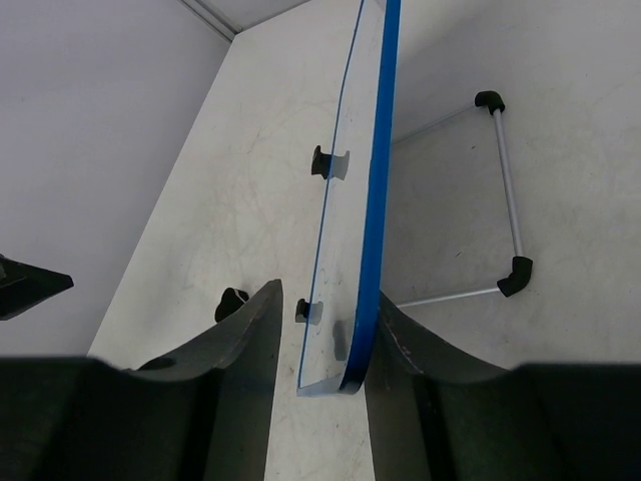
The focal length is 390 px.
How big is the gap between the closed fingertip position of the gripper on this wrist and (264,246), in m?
0.290

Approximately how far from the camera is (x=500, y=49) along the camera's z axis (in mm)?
306

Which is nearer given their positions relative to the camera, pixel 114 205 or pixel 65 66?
pixel 65 66

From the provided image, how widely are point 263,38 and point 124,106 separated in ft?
0.916

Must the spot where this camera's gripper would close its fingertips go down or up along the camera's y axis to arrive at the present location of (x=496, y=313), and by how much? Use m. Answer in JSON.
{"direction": "down", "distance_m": 0.023}

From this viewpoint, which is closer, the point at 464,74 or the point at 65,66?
the point at 464,74

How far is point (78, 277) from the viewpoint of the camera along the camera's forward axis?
0.704 m

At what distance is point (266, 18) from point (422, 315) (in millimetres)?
640

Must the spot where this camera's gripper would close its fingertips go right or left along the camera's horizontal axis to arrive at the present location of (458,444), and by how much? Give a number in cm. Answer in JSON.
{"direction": "right", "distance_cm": 1.9}

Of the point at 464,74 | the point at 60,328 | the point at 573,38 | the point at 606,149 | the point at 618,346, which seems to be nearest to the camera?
the point at 618,346

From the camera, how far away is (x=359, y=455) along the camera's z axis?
268 millimetres

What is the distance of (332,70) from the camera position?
467mm

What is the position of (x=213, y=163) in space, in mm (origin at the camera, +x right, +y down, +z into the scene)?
(-167, -128, 606)

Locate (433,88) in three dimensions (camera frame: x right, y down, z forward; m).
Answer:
(0.098, -0.138, 0.341)

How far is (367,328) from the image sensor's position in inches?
4.16

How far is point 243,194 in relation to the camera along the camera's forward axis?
50.4 cm

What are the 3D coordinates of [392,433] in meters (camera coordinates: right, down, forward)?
(0.014, 0.038, 0.080)

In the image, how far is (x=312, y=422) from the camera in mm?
304

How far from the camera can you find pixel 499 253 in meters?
0.248

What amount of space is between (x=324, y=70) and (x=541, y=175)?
0.320 meters

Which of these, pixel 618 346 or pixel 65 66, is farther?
pixel 65 66

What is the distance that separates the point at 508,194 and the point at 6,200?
2.372ft

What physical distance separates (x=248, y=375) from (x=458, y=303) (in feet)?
0.650

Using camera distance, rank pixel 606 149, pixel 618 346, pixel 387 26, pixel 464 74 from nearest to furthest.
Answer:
pixel 387 26
pixel 618 346
pixel 606 149
pixel 464 74

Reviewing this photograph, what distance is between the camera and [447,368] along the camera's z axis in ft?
0.247

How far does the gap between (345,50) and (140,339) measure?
18.87 inches

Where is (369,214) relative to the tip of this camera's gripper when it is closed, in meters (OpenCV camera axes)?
(0.015, -0.027, -0.034)
